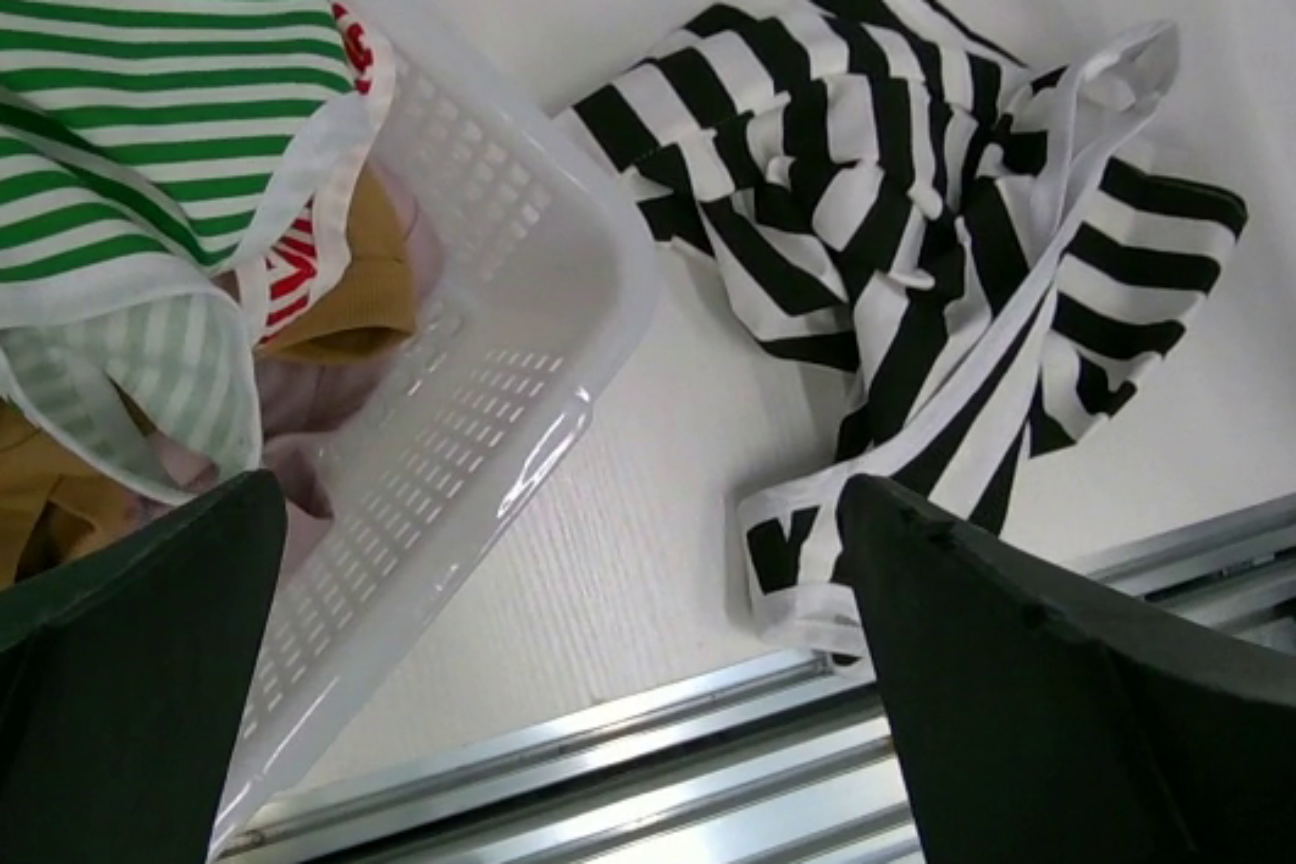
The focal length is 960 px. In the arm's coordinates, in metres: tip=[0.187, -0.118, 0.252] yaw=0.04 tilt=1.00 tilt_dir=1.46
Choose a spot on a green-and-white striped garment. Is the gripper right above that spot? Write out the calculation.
Green-and-white striped garment: at (76, 96)
Spot straight below the gripper: (471, 488)
Offset right in the image ≈ -0.101 m
Offset up in the image ≈ 0.093 m
Image right, in the arm's axes = (cos(yaw), sin(yaw)) = (cos(0.04), sin(0.04)) = (0.999, 0.040)
Image up, in the arm's axes = (-sin(yaw), cos(yaw)) = (-0.040, 0.999)
Move = offset right × image right + offset up × image up = -0.101 × (0.999, 0.040) + 0.093 × (-0.040, 0.999) = (-0.105, 0.089) m
New position = tip + move = (0.187, -0.118) + (-0.105, 0.089) = (0.082, -0.029) m
Distance to move = √((-0.105)² + 0.089²) = 0.138 m
Lined up (within 0.02 m)? 0.138 ≥ 0.02, so no
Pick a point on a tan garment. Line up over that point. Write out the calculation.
Tan garment: at (28, 508)
Spot straight below the gripper: (471, 488)
Offset right in the image ≈ -0.135 m
Offset up in the image ≈ -0.008 m
Image right, in the arm's axes = (cos(yaw), sin(yaw)) = (cos(0.04), sin(0.04)) = (0.999, 0.040)
Image up, in the arm's axes = (-sin(yaw), cos(yaw)) = (-0.040, 0.999)
Move = offset right × image right + offset up × image up = -0.135 × (0.999, 0.040) + (-0.008) × (-0.040, 0.999) = (-0.135, -0.013) m
New position = tip + move = (0.187, -0.118) + (-0.135, -0.013) = (0.052, -0.131) m
Distance to move = √((-0.135)² + (-0.013)²) = 0.136 m
Already lined up (within 0.02 m)? 0.136 ≥ 0.02, so no
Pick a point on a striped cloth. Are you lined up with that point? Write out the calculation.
Striped cloth: at (923, 223)
Spot straight below the gripper: (471, 488)
Offset right in the image ≈ 0.194 m
Offset up in the image ≈ 0.111 m
Image right, in the arm's axes = (cos(yaw), sin(yaw)) = (cos(0.04), sin(0.04)) = (0.999, 0.040)
Image up, in the arm's axes = (-sin(yaw), cos(yaw)) = (-0.040, 0.999)
Move = offset right × image right + offset up × image up = 0.194 × (0.999, 0.040) + 0.111 × (-0.040, 0.999) = (0.189, 0.119) m
New position = tip + move = (0.187, -0.118) + (0.189, 0.119) = (0.376, 0.001) m
Distance to move = √(0.189² + 0.119²) = 0.223 m
Lined up (within 0.02 m)? 0.223 ≥ 0.02, so no
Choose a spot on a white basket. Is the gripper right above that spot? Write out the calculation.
White basket: at (543, 303)
Spot straight below the gripper: (471, 488)
Offset right in the image ≈ 0.028 m
Offset up in the image ≈ 0.064 m
Image right, in the arm's axes = (cos(yaw), sin(yaw)) = (cos(0.04), sin(0.04)) = (0.999, 0.040)
Image up, in the arm's axes = (-sin(yaw), cos(yaw)) = (-0.040, 0.999)
Move = offset right × image right + offset up × image up = 0.028 × (0.999, 0.040) + 0.064 × (-0.040, 0.999) = (0.025, 0.065) m
New position = tip + move = (0.187, -0.118) + (0.025, 0.065) = (0.212, -0.053) m
Distance to move = √(0.025² + 0.065²) = 0.070 m
Lined up (within 0.02 m)? 0.070 ≥ 0.02, so no
